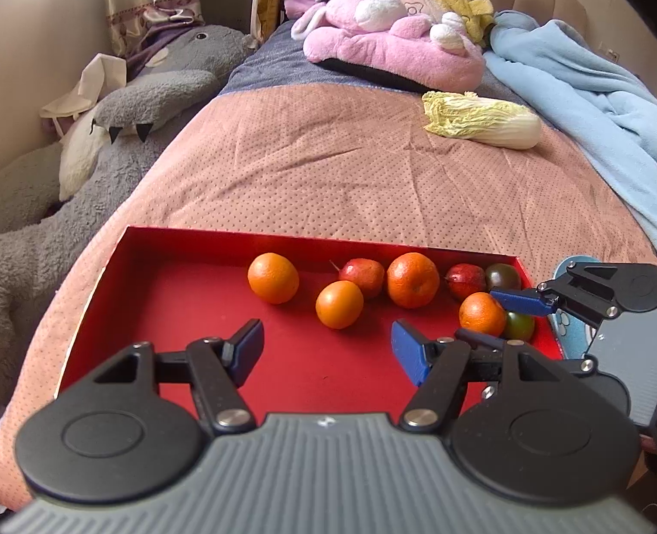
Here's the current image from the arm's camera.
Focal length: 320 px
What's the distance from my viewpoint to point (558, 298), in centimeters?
~17.5cm
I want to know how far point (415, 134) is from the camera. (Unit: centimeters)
~41.2cm
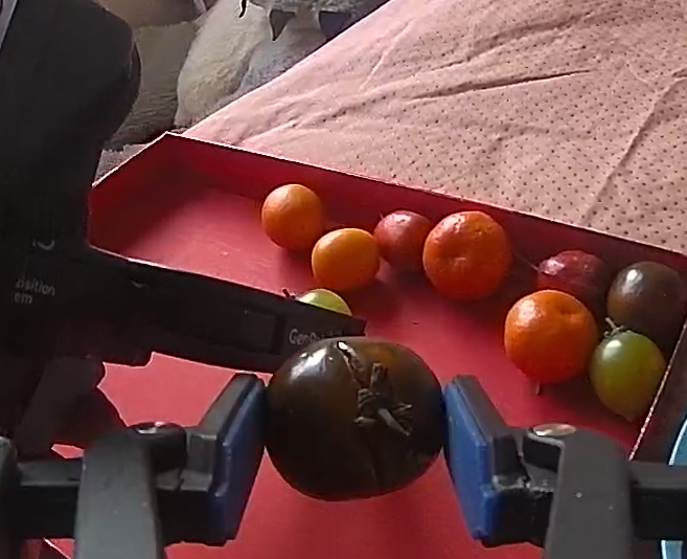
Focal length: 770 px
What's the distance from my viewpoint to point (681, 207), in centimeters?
~37.9cm
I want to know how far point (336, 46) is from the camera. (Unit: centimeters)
~60.1cm
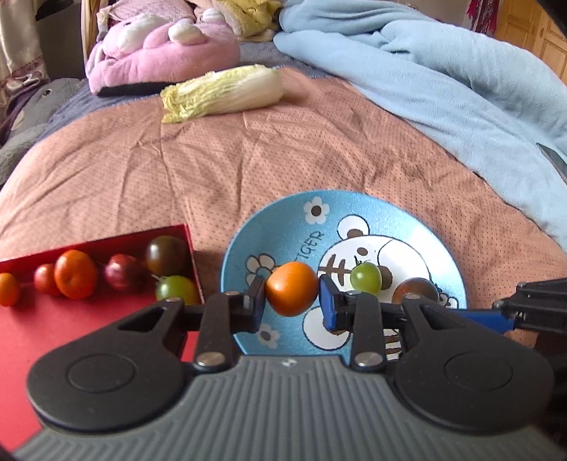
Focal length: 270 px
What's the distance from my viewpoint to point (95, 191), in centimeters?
~27.3cm
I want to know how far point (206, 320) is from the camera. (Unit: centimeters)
~8.1cm
